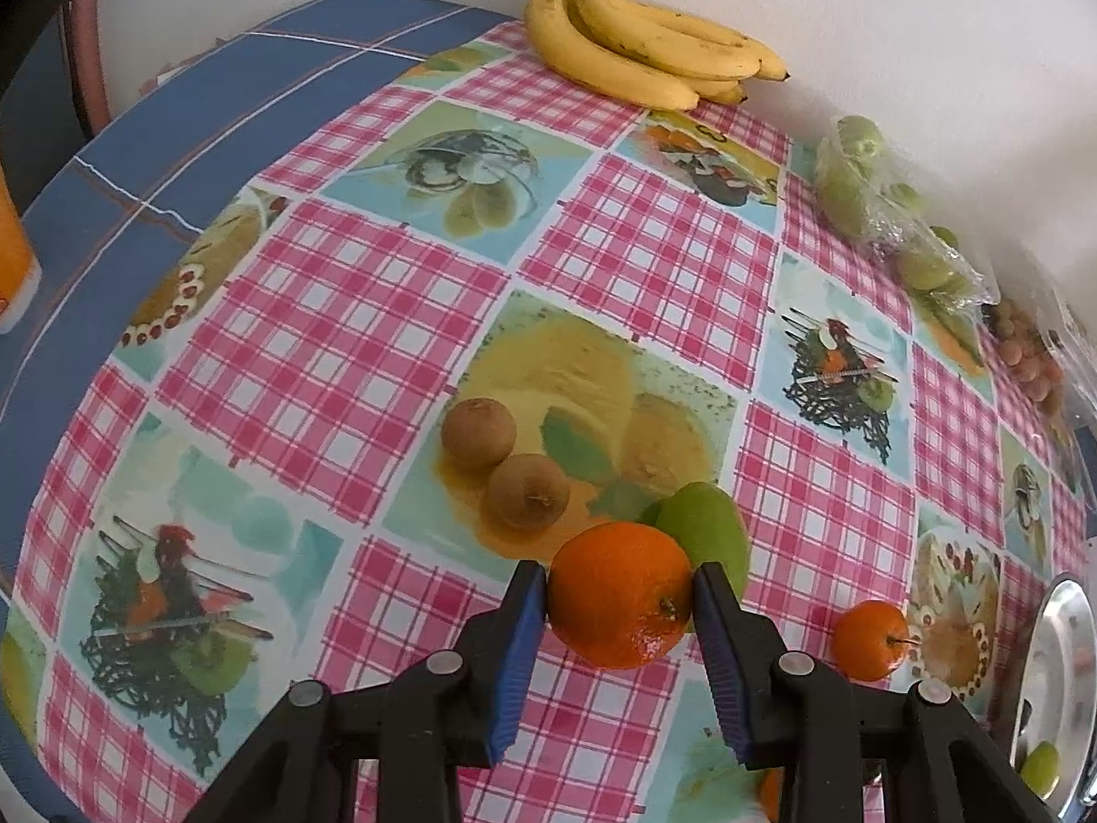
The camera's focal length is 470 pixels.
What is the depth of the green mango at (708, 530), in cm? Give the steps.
Physical span ≈ 3.9 cm
Edge pixels: (675, 492), (748, 574)
Apparent span = √((748 − 675)² + (574 − 492)²) = 110 px
Depth = focal length × physical span ÷ apparent span = 470 × 3.9 ÷ 110 = 16.7 cm
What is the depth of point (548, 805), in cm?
12.8
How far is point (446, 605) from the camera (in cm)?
14.4
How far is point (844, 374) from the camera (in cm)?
24.7
